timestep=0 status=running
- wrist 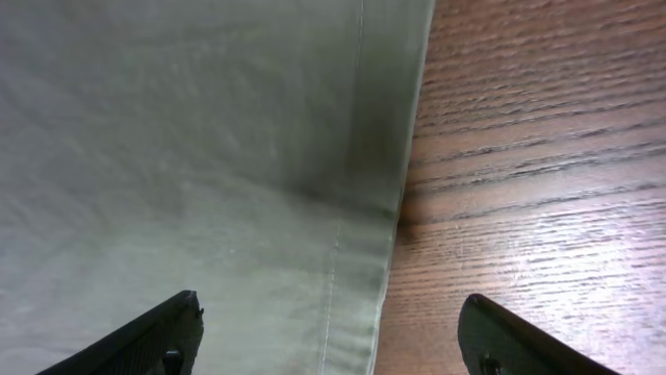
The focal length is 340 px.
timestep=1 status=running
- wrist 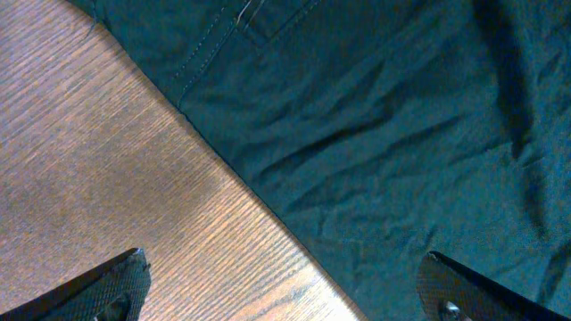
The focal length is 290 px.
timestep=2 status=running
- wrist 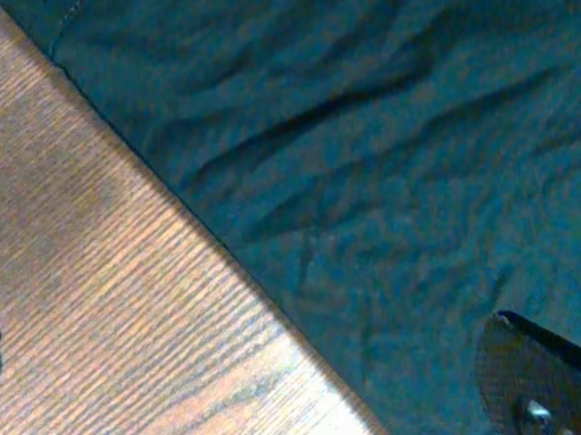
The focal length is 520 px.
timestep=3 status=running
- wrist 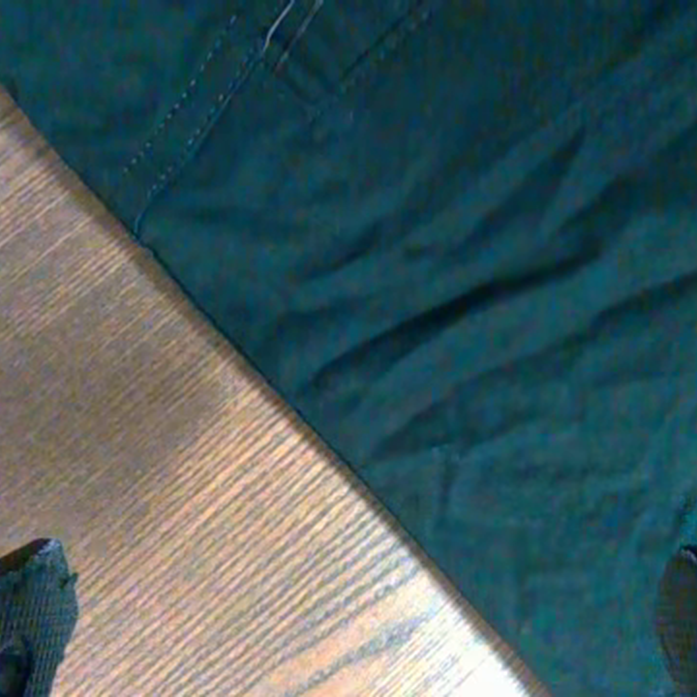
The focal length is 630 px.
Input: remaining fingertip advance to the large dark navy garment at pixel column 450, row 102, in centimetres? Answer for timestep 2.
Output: 12.5cm along the approach axis.
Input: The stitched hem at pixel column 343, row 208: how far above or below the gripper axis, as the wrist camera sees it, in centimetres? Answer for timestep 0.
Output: A correction of 1.5cm up.
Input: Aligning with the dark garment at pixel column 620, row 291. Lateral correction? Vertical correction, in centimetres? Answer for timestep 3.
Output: I'd say 8.4cm to the right and 0.2cm up.
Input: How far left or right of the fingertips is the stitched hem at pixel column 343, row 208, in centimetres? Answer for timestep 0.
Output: 0.5cm to the right, more or less.
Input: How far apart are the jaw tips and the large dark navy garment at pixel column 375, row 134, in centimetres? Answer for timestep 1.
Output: Around 13.7cm to the large dark navy garment at pixel column 375, row 134.
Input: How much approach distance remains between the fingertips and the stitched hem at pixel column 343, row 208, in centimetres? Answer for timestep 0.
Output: That'd be 3.2cm.
